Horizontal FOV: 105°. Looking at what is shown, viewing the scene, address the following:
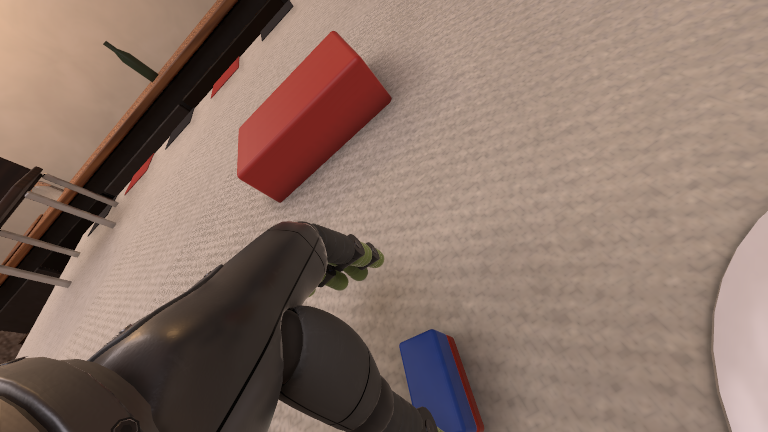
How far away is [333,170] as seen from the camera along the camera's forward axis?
1.406 feet

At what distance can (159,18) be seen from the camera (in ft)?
7.950

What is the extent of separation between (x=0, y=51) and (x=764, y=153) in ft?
12.946

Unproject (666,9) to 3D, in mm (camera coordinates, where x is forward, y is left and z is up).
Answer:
(244, -231, 169)

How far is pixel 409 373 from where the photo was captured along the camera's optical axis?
0.196 meters

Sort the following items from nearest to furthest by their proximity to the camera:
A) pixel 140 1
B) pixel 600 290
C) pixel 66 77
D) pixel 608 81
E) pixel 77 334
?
1. pixel 600 290
2. pixel 608 81
3. pixel 77 334
4. pixel 140 1
5. pixel 66 77

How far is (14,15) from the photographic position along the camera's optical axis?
7.104 feet

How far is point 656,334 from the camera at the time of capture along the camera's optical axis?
161mm

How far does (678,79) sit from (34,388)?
1.113 ft

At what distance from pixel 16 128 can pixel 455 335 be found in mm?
4097

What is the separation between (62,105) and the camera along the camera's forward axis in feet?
8.475

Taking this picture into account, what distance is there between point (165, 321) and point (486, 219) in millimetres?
228

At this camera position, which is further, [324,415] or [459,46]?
[459,46]

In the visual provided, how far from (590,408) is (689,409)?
41 millimetres

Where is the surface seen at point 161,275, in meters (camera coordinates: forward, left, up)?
(0.637, 0.475, -0.127)

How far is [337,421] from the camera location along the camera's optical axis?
0.324 ft

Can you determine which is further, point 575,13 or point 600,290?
point 575,13

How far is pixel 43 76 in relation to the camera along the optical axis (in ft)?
7.956

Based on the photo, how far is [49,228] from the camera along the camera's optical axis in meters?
2.242

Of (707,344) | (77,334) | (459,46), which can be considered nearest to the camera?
(707,344)

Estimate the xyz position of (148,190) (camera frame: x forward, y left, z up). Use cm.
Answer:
(113.5, 89.6, 9.7)

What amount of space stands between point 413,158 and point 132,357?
30.6 centimetres
